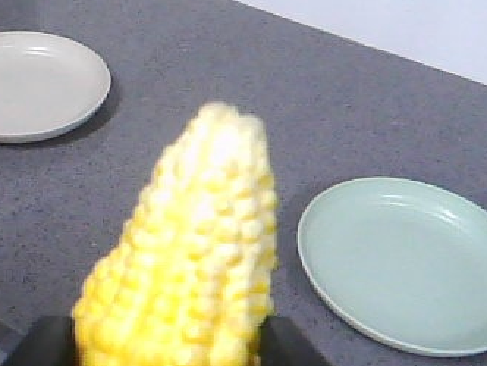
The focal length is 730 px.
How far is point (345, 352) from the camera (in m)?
0.57
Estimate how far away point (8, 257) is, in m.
0.64
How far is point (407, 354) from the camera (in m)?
0.57
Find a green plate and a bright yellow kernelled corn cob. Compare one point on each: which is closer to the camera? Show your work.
Green plate: at (404, 256), depth: about 64.1 cm
Bright yellow kernelled corn cob: at (172, 307), depth: about 10.4 cm
Compare the depths: 10.4 < 64.1
Answer: bright yellow kernelled corn cob
